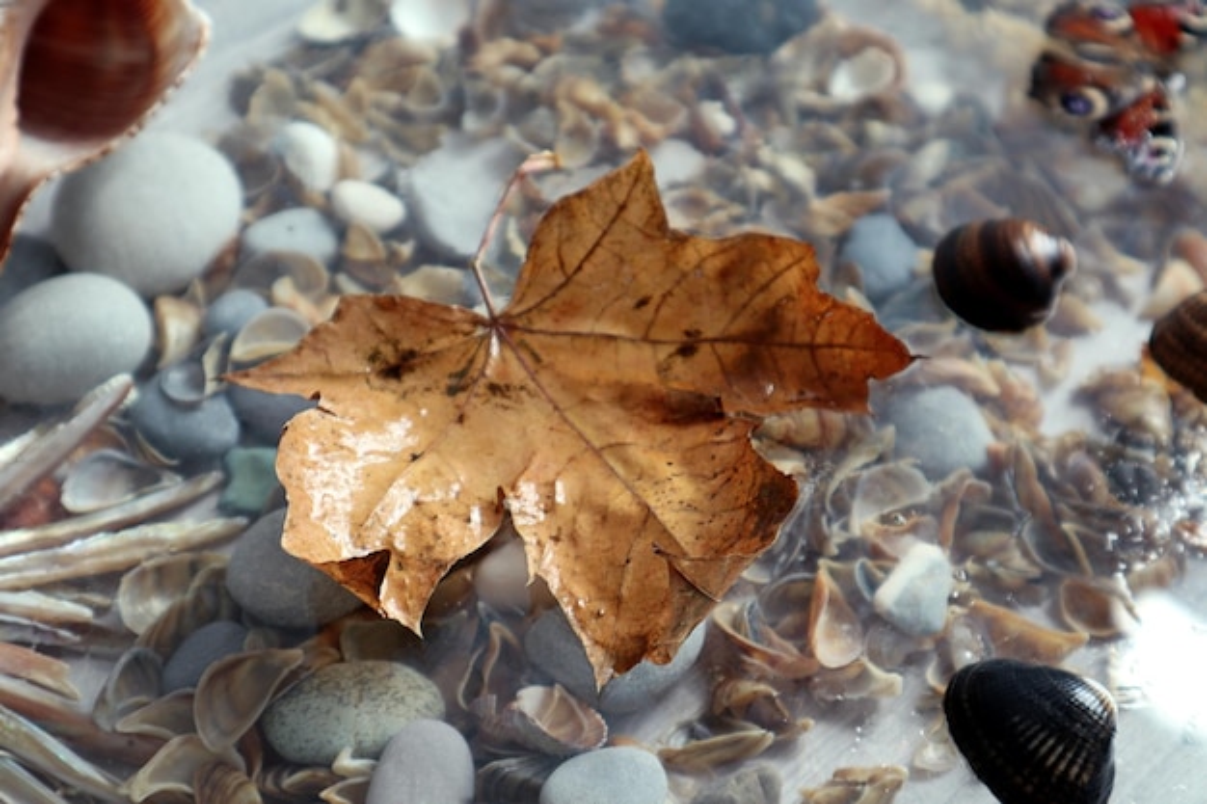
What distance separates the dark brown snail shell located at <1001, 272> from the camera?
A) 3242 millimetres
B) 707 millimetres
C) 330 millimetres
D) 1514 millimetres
C) 330 millimetres
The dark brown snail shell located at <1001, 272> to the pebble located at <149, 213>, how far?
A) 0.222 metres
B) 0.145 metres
B) 0.145 metres
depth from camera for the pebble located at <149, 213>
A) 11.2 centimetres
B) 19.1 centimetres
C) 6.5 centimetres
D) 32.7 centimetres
D) 32.7 centimetres
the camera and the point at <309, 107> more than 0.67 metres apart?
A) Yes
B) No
B) No
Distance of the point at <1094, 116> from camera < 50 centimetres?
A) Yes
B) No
A) Yes
